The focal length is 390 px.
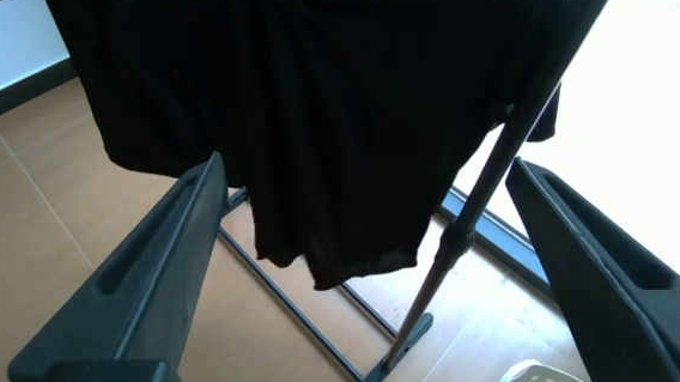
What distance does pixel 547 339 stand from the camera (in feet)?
3.717

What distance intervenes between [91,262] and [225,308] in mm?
454

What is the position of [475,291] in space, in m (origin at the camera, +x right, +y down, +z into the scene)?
(0.425, 0.314, 1.198)

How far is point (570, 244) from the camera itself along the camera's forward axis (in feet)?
0.316

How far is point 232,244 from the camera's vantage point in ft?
4.076

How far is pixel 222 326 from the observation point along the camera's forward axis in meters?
1.117

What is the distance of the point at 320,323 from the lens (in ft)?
3.703

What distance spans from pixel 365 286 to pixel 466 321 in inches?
12.45

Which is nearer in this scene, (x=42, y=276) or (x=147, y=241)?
(x=147, y=241)

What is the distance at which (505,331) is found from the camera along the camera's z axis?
114.1 centimetres

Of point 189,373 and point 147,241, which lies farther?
point 189,373

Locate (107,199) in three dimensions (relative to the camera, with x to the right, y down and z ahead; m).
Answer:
(-0.790, 0.029, 1.303)

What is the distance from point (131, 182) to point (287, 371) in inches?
32.99

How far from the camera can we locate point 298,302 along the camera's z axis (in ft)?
3.815

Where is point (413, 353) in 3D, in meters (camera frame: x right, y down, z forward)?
(0.213, 0.469, 1.105)

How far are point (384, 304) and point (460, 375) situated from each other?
282mm

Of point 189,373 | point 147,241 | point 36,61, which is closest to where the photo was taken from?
point 147,241

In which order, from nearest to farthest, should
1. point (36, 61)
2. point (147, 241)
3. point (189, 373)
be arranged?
point (147, 241)
point (189, 373)
point (36, 61)

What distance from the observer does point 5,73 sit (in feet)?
4.801

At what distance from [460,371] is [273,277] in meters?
0.609

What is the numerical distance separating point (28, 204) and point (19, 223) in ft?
0.235

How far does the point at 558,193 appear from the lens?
0.359 feet
